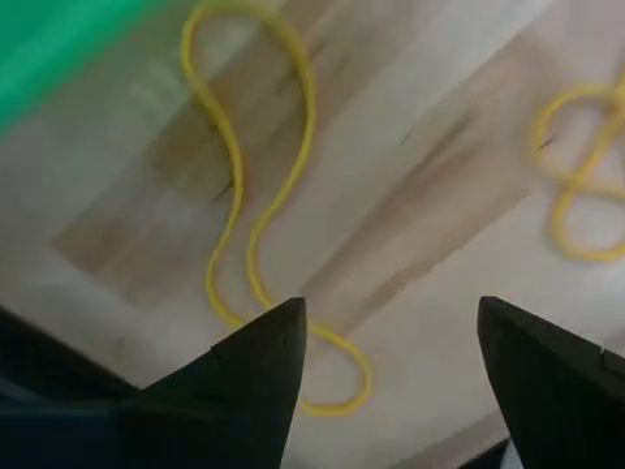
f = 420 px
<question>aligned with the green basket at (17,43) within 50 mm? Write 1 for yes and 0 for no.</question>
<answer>0</answer>
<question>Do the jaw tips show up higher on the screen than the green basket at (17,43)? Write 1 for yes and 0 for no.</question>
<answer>0</answer>
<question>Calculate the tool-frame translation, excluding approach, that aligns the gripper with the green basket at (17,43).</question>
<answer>left: 0.093 m; up: 0.065 m</answer>
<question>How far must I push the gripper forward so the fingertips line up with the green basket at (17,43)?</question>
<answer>~0.015 m</answer>
